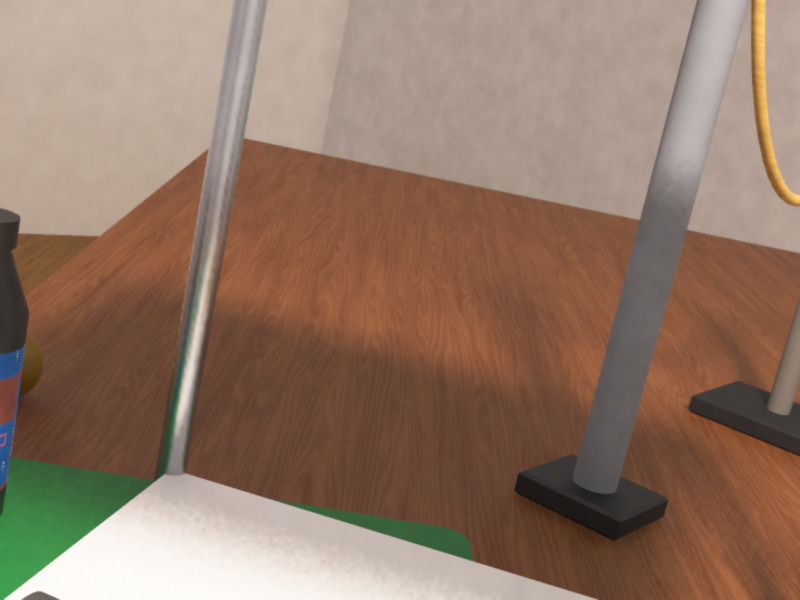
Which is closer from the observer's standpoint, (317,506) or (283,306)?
(317,506)

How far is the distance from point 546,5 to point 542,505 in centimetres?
299.1

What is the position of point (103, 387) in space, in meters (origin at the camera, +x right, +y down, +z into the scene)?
(-0.183, 0.054, 0.758)

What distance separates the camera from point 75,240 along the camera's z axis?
3893mm

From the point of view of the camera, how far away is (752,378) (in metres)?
1.10

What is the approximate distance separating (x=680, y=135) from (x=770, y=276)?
1016mm

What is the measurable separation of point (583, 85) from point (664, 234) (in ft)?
9.25

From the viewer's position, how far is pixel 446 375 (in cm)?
92.4

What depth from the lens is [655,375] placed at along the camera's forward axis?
1.04 metres

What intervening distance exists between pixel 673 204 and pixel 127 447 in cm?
33.0

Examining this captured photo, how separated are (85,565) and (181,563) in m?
0.04

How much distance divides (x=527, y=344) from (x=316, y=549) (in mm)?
493

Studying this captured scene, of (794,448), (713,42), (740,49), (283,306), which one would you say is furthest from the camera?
(740,49)

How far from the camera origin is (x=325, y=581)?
563 mm

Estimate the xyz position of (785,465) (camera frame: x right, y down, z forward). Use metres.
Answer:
(0.278, 0.119, 0.883)

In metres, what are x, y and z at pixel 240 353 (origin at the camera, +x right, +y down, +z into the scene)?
(-0.114, 0.038, 0.875)

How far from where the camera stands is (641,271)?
0.69 metres

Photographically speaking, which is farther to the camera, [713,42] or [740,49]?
[740,49]

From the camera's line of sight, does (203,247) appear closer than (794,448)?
Yes

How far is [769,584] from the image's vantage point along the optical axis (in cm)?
68.0

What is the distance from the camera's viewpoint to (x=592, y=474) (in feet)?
2.35

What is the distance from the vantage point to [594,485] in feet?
2.35

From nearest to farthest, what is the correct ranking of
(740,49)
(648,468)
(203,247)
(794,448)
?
(203,247) → (648,468) → (794,448) → (740,49)
